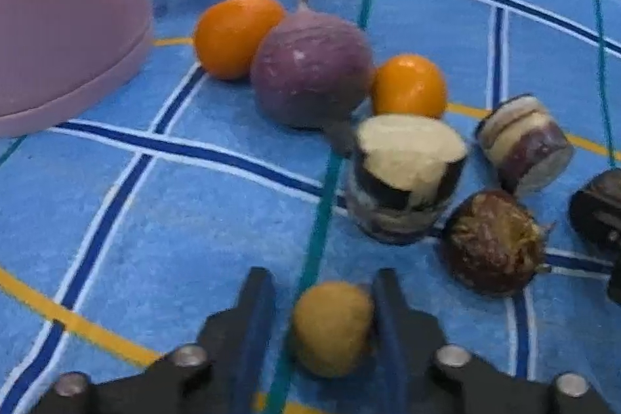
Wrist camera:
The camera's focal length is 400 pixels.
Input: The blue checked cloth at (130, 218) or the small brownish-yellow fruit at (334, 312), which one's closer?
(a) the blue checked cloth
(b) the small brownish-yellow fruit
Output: b
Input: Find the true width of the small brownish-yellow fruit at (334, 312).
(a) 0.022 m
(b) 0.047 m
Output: a
